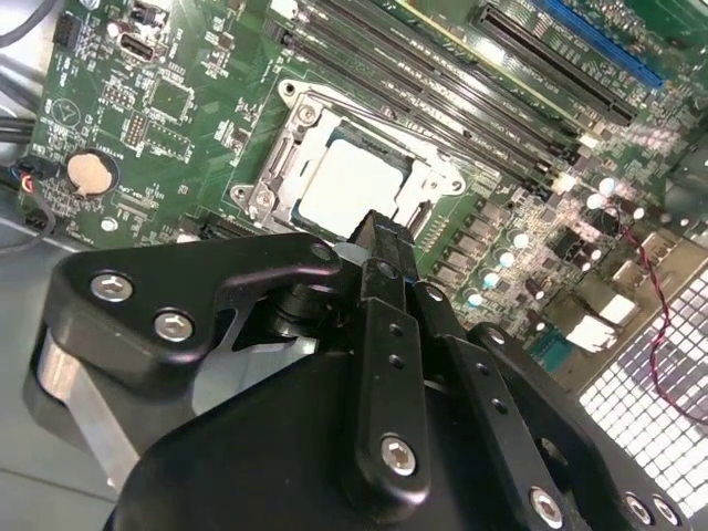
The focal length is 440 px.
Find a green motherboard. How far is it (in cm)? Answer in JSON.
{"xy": [542, 102], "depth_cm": 20.8}
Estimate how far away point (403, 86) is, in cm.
20.2
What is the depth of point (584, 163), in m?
0.20
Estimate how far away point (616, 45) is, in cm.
19.1
